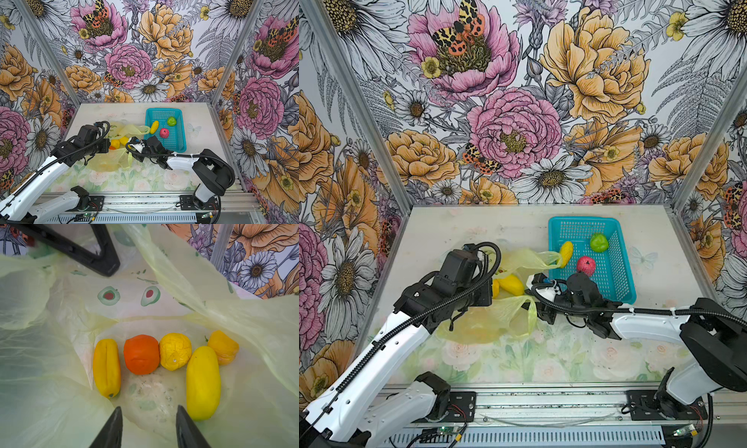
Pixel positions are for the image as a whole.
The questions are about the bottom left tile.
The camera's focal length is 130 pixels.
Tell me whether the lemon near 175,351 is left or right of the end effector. right
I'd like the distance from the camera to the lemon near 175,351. 0.23 m
